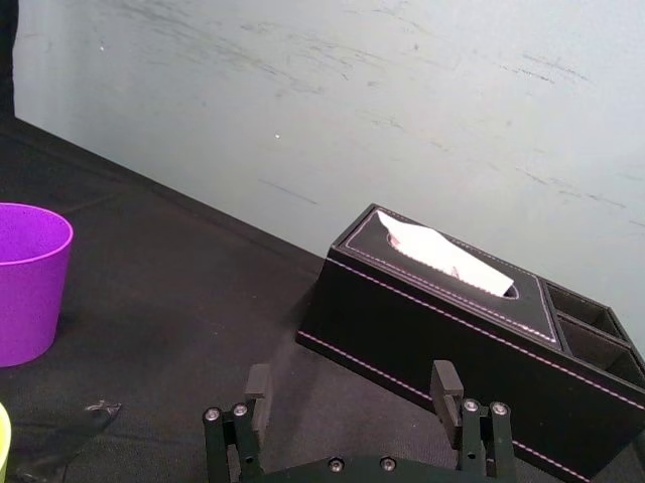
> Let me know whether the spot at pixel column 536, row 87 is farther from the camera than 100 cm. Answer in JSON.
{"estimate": false}
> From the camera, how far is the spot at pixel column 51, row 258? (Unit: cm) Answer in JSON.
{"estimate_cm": 21.0}
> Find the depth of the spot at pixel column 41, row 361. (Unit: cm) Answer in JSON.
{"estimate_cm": 24.4}
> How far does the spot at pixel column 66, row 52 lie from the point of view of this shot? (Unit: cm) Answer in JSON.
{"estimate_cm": 79.4}
